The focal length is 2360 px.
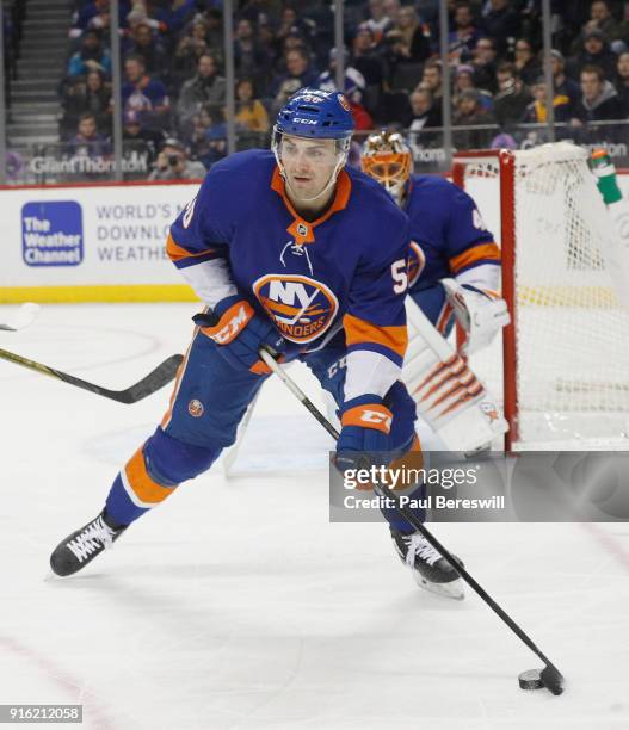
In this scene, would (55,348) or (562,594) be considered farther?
(55,348)

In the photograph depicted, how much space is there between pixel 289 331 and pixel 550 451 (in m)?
2.41

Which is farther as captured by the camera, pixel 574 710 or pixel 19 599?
pixel 19 599

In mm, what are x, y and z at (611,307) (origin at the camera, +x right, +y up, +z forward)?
(1003, 195, 7957)

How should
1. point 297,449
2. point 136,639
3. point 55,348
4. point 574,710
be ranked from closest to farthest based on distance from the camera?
1. point 574,710
2. point 136,639
3. point 297,449
4. point 55,348

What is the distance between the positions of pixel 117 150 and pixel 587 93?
3.25 m

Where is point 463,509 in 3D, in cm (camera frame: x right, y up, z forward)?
(38, -37, 599)

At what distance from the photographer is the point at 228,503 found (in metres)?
6.30

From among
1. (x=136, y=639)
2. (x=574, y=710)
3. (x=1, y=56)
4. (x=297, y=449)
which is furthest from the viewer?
(x=1, y=56)

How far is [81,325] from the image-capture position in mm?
13523

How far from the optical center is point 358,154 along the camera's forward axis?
15.0m

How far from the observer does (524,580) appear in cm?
500

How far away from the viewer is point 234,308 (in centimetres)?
462

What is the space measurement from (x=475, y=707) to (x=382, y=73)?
44.1 ft

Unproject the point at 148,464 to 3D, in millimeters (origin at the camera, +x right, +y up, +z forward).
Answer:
(-341, -205, 4848)

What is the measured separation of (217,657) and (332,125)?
3.19 ft

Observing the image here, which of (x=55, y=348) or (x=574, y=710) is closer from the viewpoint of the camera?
(x=574, y=710)

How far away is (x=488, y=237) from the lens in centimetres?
693

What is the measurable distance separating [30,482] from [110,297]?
8.87 m

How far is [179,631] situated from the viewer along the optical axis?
4.47 m

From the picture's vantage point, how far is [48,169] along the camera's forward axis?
1579 centimetres

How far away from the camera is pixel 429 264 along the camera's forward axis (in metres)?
7.10

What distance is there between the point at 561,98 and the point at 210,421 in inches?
437
